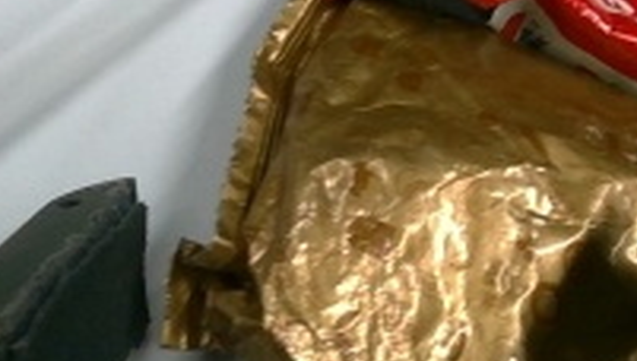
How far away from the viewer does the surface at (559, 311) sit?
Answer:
Approximately 3.5 inches
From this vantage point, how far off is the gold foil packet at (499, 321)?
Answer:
Approximately 3.4 inches
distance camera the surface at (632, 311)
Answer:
Approximately 3.3 inches
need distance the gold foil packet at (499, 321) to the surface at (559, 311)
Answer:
Approximately 0.4 inches
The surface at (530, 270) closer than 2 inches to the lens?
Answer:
No
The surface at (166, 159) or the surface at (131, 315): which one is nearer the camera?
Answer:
The surface at (131, 315)
